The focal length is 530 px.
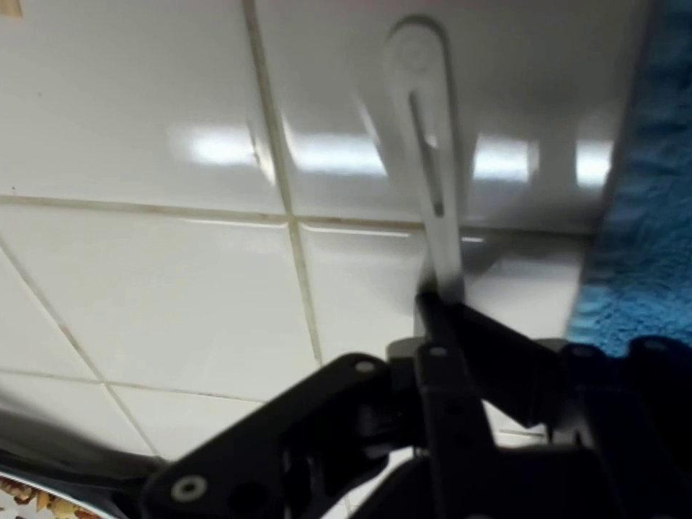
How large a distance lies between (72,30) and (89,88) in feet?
0.048

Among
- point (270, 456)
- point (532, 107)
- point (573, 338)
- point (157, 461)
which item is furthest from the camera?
point (157, 461)

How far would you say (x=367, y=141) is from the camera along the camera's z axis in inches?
5.13

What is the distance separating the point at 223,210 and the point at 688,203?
12.0cm

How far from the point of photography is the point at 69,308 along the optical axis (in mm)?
213

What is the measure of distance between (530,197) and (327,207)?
54 mm

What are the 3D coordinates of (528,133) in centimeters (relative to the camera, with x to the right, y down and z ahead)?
(4.2, -2.9, 12.0)

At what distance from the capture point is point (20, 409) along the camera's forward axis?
29.7cm

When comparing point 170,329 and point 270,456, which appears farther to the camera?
point 170,329

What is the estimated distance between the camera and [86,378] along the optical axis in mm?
256

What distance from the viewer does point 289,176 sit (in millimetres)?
143

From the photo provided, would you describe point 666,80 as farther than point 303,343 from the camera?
No

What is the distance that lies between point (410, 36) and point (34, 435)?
33.1cm

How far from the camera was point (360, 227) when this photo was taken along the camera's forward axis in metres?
0.152

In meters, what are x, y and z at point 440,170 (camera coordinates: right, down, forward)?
(0.023, -0.022, 0.132)

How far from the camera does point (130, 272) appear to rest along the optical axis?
0.188 metres

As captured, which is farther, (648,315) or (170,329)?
(170,329)

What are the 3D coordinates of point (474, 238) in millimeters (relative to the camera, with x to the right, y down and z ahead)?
(36, -6, 146)

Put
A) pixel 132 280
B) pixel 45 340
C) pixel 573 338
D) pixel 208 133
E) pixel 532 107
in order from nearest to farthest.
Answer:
pixel 532 107, pixel 208 133, pixel 573 338, pixel 132 280, pixel 45 340

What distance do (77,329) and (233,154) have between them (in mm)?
130

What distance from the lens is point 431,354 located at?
0.394 feet

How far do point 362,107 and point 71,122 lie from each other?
80mm

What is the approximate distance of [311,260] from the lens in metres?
0.166
